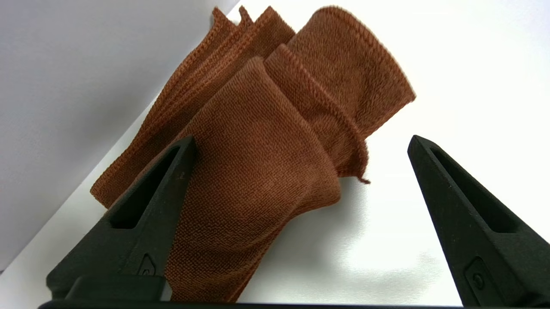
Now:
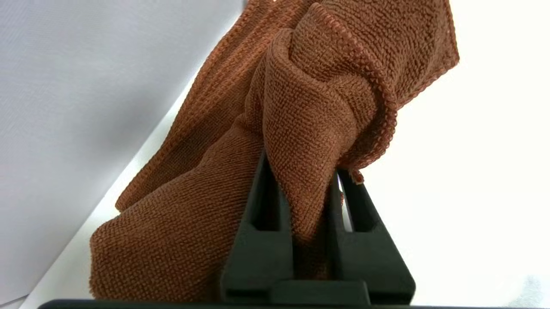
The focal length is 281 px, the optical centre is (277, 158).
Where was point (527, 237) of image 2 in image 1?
[432, 229]
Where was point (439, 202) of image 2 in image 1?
[371, 200]
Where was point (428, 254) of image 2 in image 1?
[360, 240]
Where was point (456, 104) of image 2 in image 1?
[388, 125]
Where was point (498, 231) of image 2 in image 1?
[412, 224]
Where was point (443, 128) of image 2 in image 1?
[378, 143]
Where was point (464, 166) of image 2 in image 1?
[391, 173]
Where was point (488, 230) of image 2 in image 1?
[405, 223]
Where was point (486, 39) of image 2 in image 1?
[413, 77]
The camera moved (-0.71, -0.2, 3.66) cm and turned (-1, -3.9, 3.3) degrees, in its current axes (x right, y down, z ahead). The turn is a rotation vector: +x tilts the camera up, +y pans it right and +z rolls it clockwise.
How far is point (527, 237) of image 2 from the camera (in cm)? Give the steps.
In image 1: (432, 229)
Lens distortion: small
With the camera's turn undone = (432, 229) rotated by (1, 3.9, -3.3) degrees = (461, 217)
Shift in x = 461 - 527 = -66 px
Pixels from centre = 461 - 277 = 184 px
Depth = (focal length * move right - pixels from centre * move ahead) / shift = (281 * (-0.71) - 184 * 3.66) / (-66) = (-199.51 - 673.44) / (-66) = -872.95 / (-66) = 13.2 cm
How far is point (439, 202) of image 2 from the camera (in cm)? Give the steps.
In image 1: (371, 200)
Lens distortion: small
With the camera's turn undone = (371, 200) rotated by (1, 3.9, -3.3) degrees = (395, 190)
Shift in x = 395 - 439 = -44 px
Pixels from centre = 395 - 277 = 118 px
Depth = (focal length * move right - pixels from centre * move ahead) / shift = (281 * (-0.71) - 118 * 3.66) / (-44) = (-199.51 - 431.88) / (-44) = -631.39 / (-44) = 14.3 cm
